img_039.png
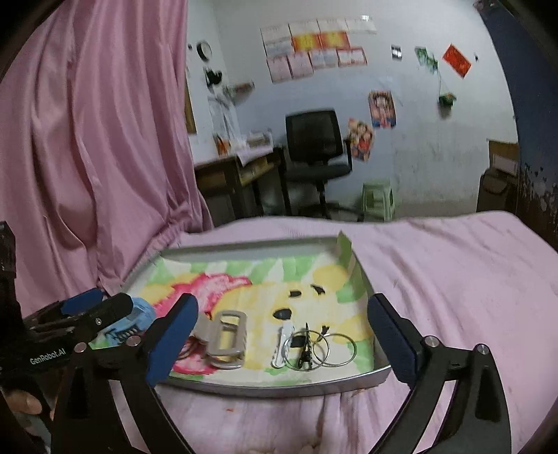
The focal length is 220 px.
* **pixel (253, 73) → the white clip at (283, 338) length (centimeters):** 225.8
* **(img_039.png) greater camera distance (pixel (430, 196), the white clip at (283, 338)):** pixel (430, 196)
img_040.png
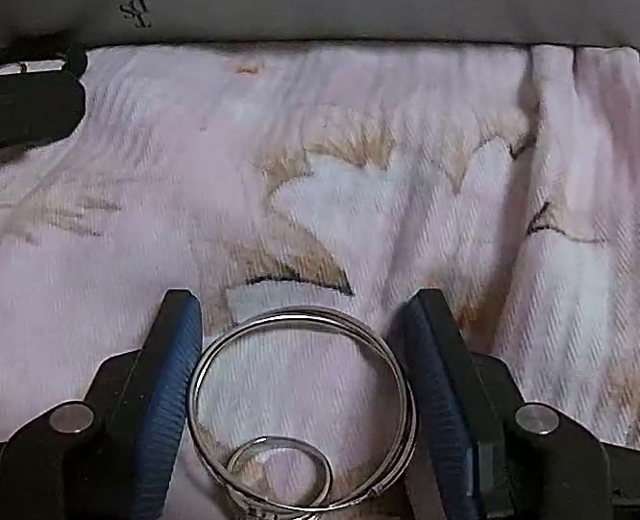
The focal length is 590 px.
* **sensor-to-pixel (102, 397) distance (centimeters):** 8.7
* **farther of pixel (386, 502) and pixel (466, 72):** pixel (466, 72)
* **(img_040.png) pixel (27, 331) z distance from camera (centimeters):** 11.1
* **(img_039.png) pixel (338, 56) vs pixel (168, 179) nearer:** pixel (168, 179)
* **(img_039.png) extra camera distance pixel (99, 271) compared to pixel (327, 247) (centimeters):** 11.6
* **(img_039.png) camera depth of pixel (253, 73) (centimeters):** 166.1
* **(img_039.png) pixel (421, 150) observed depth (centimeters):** 165.2
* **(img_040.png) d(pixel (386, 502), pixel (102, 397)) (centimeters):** 5.2
